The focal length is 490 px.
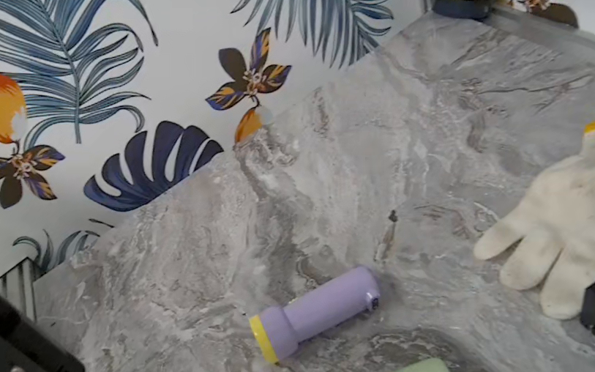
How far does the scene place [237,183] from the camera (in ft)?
2.192

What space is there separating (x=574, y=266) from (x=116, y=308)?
47.9 cm

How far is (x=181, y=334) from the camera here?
520 mm

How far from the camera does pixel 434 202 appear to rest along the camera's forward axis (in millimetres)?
544

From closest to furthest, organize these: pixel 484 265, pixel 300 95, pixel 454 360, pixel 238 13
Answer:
pixel 454 360 → pixel 484 265 → pixel 238 13 → pixel 300 95

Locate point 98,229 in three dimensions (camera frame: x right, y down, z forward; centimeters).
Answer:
(-32.1, 6.4, 74.4)

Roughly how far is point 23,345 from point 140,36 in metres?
0.551

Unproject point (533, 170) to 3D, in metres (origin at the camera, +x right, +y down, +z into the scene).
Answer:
(0.226, -0.010, 0.534)

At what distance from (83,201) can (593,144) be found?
2.073 feet

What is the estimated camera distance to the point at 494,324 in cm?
43.4

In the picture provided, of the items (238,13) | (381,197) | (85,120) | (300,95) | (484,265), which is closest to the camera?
(484,265)

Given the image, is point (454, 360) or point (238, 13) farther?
point (238, 13)

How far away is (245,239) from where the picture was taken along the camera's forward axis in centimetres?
59.4

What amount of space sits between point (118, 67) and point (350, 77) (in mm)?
327

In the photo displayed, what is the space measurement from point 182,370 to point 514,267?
327 millimetres

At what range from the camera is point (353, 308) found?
0.455 m

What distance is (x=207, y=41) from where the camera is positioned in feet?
2.310

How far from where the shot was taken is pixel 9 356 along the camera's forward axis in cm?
15.2

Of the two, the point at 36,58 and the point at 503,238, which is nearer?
the point at 503,238

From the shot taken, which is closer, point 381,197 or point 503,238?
point 503,238

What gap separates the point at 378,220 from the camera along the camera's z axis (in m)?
0.550

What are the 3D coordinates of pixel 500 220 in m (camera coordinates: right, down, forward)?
(0.185, 0.033, 0.498)

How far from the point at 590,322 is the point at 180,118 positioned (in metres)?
0.552
